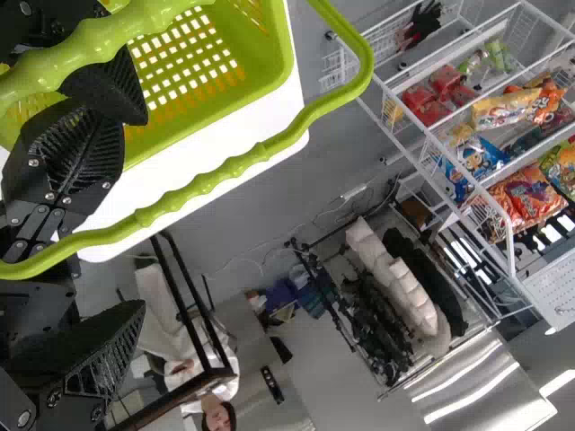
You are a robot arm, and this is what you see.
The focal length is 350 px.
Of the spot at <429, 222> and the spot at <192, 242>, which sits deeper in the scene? The spot at <429, 222>
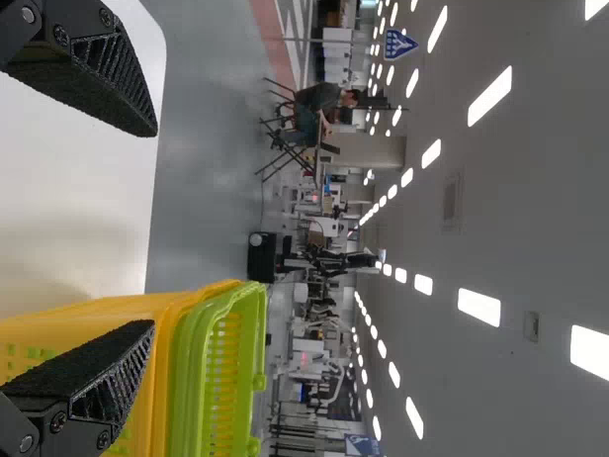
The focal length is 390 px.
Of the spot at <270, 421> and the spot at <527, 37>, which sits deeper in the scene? The spot at <270, 421>
